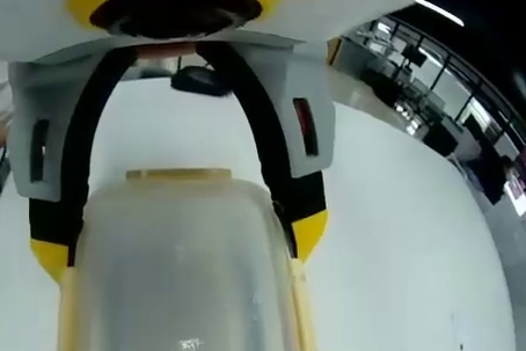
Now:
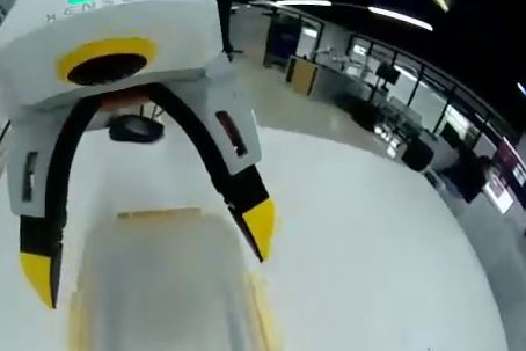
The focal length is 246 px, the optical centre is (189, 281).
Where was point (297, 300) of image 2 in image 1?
[387, 282]
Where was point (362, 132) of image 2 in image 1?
[383, 108]
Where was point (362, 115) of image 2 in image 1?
[384, 91]
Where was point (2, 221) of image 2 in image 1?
hidden
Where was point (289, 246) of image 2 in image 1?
[376, 227]
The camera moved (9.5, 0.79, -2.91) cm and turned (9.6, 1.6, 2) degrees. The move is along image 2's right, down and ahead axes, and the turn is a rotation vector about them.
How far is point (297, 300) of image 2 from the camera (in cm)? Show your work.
In image 1: (387, 282)
Lens distortion: too large to triangulate
Estimated depth ~ 22.9 cm
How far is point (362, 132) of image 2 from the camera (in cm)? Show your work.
In image 1: (383, 108)
Lens distortion: too large to triangulate
Estimated depth ~ 254.2 cm
